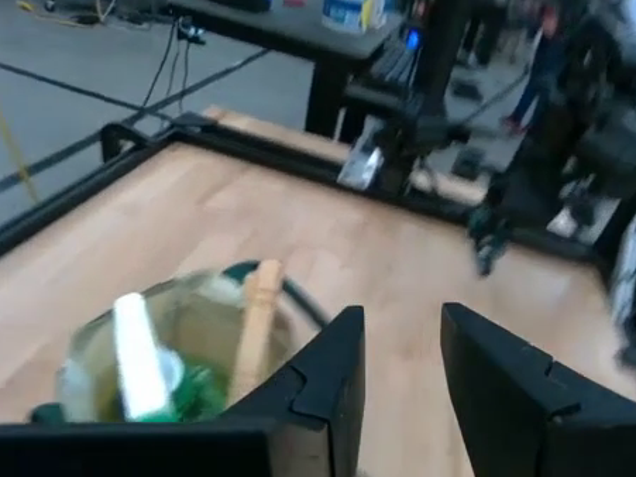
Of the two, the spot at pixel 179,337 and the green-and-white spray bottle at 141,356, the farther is the spot at pixel 179,337.
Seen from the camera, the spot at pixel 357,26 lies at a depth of forty-one inches.
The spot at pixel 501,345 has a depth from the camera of three inches.
